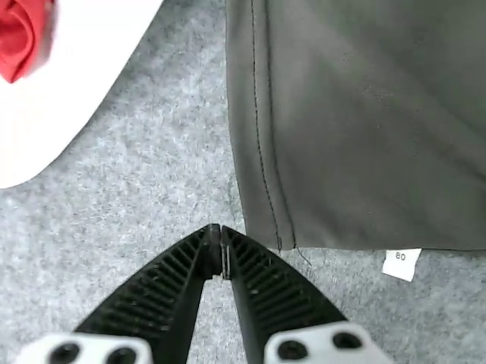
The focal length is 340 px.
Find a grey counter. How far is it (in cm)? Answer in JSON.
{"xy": [115, 213], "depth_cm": 16.4}
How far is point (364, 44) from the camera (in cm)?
14.8
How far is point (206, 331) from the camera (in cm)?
17.4
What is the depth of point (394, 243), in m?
0.163
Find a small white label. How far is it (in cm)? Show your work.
Position in the image: (400, 262)
Edge pixels: (385, 256), (415, 265)
Span in pixels = √((415 - 385)² + (265 - 256)²) = 31 px
Physical span ≈ 1.5 cm
Depth = focal length · physical span / span in pixels = 340 · 1.5 / 31 = 16.5 cm
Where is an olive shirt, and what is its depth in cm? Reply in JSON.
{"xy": [364, 114], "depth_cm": 15.3}
